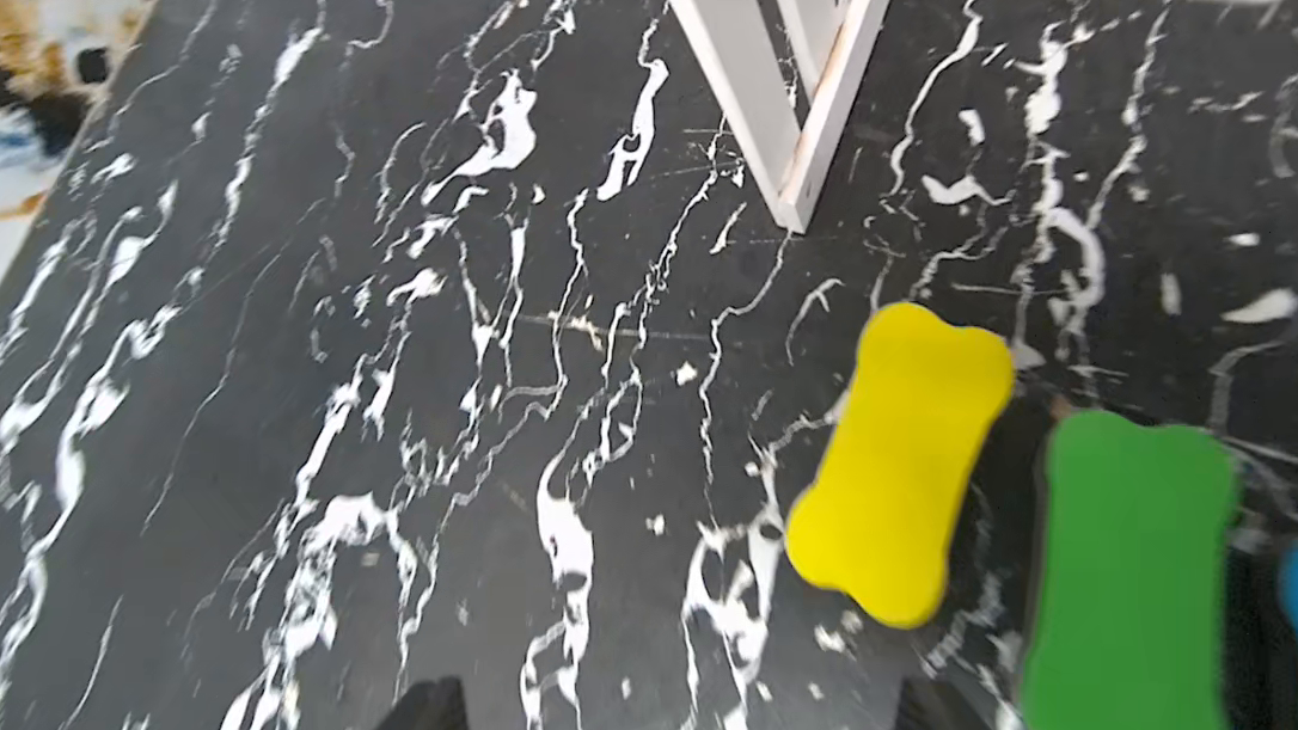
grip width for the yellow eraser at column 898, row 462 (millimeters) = 35
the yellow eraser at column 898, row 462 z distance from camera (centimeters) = 20.4
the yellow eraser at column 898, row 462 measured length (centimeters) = 6.9
